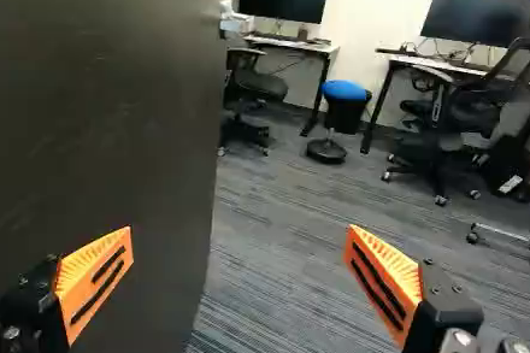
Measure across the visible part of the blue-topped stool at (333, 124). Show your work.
True size: about 61.7 cm
Edges: (318, 161), (351, 82)
Apparent size = sqrt((351 - 318)^2 + (161 - 82)^2) = 86 px
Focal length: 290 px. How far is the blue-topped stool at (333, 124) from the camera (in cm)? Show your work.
Depth = focal length * true size / apparent size = 290 * 61.7 / 86 = 208.1 cm
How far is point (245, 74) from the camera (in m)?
2.147
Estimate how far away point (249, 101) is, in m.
2.106
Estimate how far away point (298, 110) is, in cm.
320.3
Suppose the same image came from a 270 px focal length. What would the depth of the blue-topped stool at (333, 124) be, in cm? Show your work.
Depth = focal length * true size / apparent size = 270 * 61.7 / 86 = 193.7 cm
